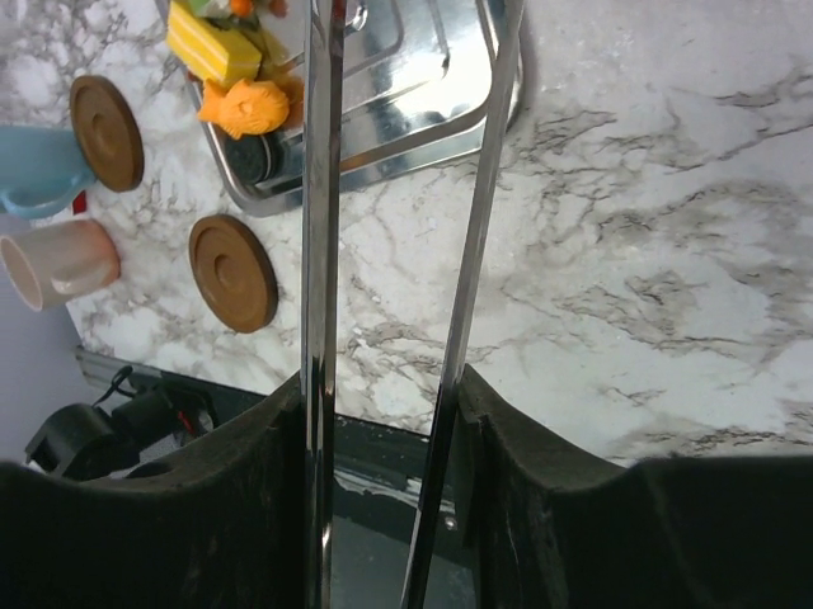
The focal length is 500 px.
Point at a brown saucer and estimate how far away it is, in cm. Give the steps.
Location: (233, 272)
Edge pixels: (205, 218), (260, 327)
Span in pixels = √((260 − 205)² + (327 − 218)²) = 122 px
Physical span ≈ 10.5 cm
Distance from the camera = focal length × physical span / span in pixels = 500 × 10.5 / 122 = 43.0 cm
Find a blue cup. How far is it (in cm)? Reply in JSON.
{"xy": [43, 165], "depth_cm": 48.7}
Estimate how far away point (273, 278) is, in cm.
41.9
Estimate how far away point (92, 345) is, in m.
0.75
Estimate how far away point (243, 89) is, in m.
0.32
